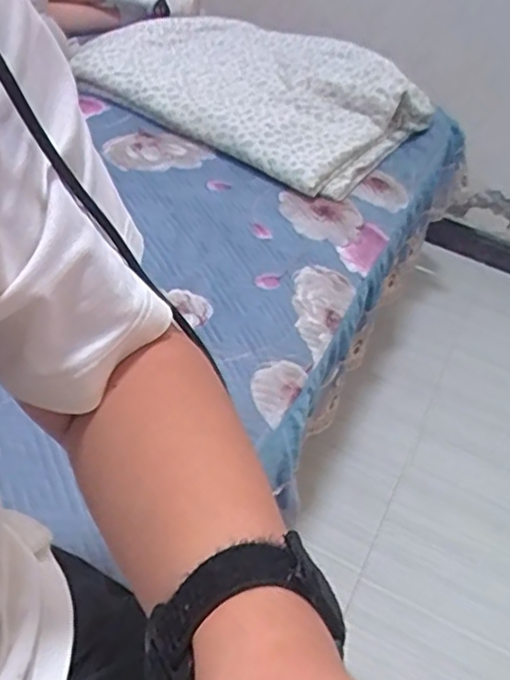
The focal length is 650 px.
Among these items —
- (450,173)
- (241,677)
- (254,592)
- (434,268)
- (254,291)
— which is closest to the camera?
(241,677)

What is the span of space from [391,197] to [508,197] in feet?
1.797

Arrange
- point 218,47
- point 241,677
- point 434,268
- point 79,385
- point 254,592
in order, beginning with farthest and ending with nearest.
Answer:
point 434,268
point 218,47
point 79,385
point 254,592
point 241,677

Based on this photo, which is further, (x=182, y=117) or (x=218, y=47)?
(x=218, y=47)

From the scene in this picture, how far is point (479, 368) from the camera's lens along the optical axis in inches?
54.37

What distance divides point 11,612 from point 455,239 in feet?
5.324

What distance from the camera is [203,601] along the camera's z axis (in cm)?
20.1

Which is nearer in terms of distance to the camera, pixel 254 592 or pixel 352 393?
pixel 254 592

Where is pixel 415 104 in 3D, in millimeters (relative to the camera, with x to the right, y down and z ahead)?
(288, -423, 1173)

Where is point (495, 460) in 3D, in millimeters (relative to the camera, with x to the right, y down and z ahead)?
(470, 235, 1261)

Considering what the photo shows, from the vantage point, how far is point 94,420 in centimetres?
30.1

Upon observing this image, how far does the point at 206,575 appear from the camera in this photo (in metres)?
0.206

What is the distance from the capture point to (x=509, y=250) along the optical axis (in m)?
1.636

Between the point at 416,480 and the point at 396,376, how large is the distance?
8.96 inches

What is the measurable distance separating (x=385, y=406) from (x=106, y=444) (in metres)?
1.127

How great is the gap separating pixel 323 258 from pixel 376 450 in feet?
1.867

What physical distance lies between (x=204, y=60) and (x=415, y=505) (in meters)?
0.907

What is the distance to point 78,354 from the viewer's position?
289mm

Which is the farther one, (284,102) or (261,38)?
(261,38)

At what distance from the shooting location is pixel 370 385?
140.2 cm

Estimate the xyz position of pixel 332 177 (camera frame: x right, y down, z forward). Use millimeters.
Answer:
(118, -247, 991)

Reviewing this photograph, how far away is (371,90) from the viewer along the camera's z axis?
108.1 cm

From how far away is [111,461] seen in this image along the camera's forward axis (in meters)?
0.284
